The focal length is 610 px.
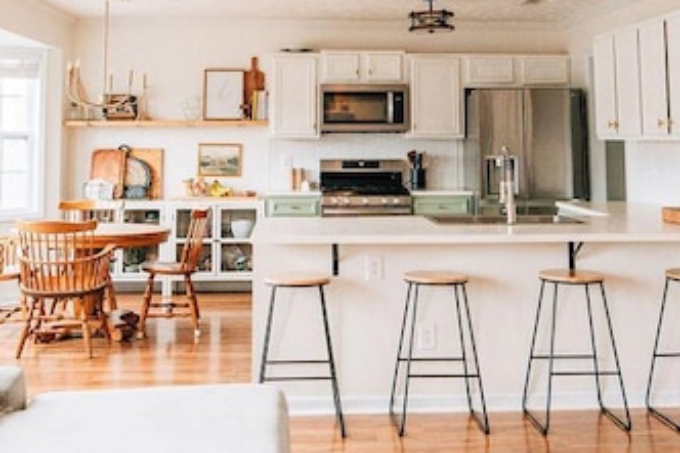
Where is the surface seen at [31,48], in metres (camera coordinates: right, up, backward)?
(-2.94, 1.70, -5.55)

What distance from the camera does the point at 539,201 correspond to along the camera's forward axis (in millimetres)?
5826

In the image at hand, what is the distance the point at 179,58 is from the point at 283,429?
4845mm

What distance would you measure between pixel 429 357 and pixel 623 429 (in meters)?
1.02

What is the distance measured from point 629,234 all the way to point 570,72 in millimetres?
3349

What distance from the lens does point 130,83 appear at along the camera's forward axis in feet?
19.9

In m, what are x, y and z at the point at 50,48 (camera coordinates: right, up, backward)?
(-2.77, 1.70, -5.58)

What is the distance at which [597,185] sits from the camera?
602 cm

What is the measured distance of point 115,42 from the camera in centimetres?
603

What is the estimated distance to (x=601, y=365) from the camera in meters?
3.64

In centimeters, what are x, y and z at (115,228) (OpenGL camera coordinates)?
(-175, 0, -473)

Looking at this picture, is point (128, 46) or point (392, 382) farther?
point (128, 46)

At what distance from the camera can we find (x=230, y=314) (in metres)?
5.46

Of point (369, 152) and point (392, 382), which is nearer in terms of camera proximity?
point (392, 382)

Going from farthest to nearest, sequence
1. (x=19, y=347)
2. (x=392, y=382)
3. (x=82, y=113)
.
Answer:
(x=82, y=113) → (x=19, y=347) → (x=392, y=382)

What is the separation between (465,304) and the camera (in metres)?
3.46

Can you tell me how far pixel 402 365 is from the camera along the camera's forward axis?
11.7ft

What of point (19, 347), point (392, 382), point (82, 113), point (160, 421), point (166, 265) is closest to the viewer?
point (160, 421)

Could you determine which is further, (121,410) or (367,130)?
(367,130)

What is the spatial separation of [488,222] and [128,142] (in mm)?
3928

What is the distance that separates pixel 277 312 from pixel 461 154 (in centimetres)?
354

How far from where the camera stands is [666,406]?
3687mm

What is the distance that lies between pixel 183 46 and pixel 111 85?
0.84 metres
